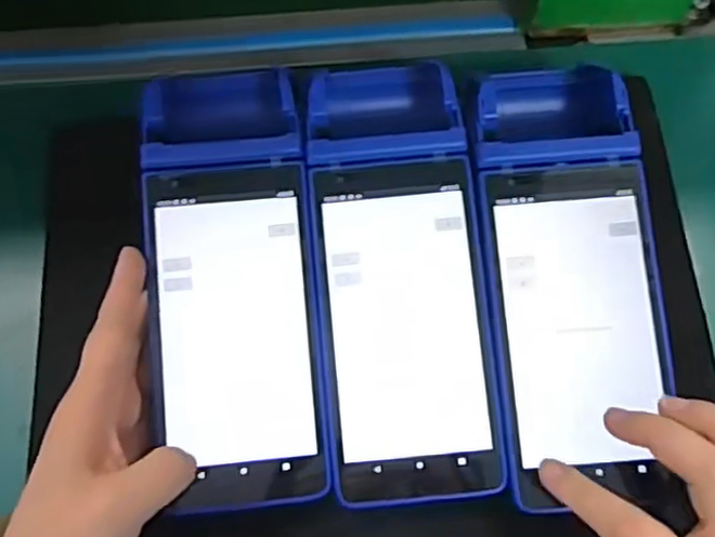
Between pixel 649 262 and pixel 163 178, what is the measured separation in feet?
0.777

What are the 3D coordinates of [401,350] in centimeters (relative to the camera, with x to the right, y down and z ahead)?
(2.1, 3.9, 33.9)

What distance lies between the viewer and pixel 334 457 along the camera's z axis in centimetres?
32.7

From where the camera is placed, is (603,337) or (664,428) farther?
(603,337)

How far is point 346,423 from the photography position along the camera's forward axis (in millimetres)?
331

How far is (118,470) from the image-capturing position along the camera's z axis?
290 mm

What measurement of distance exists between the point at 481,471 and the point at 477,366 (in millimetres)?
48

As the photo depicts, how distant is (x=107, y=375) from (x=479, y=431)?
0.167 meters

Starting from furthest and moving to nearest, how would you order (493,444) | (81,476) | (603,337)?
(603,337) > (493,444) > (81,476)

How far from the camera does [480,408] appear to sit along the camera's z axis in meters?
0.333

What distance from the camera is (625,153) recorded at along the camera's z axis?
347mm

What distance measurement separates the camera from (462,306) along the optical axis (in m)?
0.340

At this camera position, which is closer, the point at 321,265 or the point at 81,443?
the point at 81,443

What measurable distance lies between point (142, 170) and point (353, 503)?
0.187 metres

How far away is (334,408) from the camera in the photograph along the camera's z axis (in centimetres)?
33.2

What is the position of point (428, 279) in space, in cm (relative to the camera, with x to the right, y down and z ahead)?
(3.4, 0.5, 34.4)

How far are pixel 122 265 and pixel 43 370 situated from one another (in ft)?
0.295

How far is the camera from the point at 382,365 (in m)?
0.338

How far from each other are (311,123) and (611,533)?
22.6 cm

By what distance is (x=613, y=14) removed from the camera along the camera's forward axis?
1.374 feet

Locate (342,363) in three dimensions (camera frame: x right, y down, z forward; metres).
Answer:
(-0.007, 0.045, 0.336)

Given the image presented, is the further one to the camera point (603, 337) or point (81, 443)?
point (603, 337)

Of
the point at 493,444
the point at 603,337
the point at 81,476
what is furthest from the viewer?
the point at 603,337
